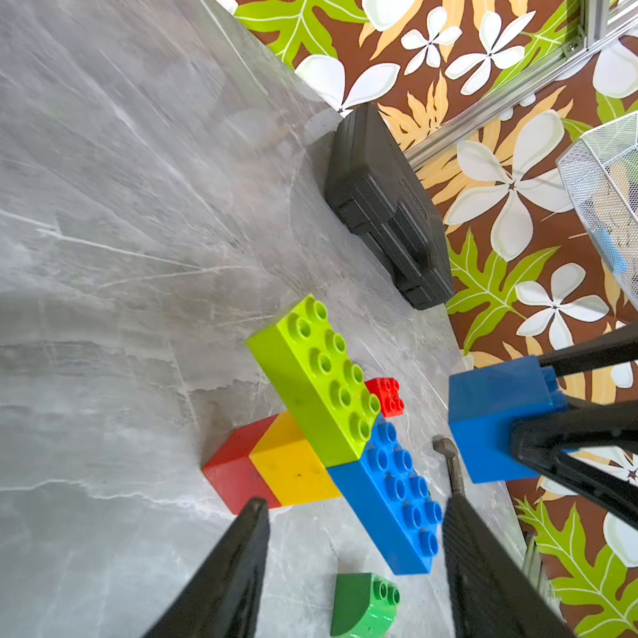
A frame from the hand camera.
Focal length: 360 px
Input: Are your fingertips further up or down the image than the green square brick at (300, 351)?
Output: down
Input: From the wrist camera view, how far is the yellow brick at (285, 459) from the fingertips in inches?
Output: 3.0 inches
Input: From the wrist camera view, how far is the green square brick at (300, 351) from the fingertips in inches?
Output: 2.5 inches
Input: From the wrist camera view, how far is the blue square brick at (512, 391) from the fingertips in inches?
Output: 3.1 inches
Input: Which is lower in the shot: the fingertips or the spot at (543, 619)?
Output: the spot at (543, 619)
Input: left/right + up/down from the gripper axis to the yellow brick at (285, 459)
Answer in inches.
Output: left: 1.3 inches, then down: 1.6 inches
